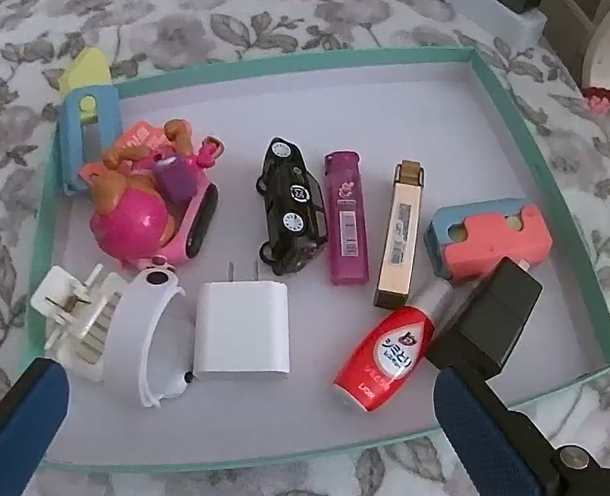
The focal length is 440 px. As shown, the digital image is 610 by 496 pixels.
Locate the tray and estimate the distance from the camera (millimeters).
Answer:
[578, 244], 216 millimeters

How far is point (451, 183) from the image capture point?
0.261 m

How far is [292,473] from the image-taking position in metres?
0.188

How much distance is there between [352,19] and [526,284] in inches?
10.45

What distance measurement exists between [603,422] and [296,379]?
0.181 metres

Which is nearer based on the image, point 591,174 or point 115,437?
point 115,437

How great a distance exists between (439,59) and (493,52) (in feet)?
0.287

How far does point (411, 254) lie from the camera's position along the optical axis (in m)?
0.214

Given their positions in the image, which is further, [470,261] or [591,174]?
[591,174]

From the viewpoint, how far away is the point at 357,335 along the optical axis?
0.217m

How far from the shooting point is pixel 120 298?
17.5cm

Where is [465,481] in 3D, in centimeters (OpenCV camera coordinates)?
(8.1, 11.3, 18.6)

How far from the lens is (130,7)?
351 millimetres

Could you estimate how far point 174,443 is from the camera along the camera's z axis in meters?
0.191

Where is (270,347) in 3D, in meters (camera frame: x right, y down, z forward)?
(-0.014, 0.043, 0.186)

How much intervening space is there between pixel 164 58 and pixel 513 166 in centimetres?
27.1

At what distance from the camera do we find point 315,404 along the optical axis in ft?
0.662

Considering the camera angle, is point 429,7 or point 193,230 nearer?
point 193,230
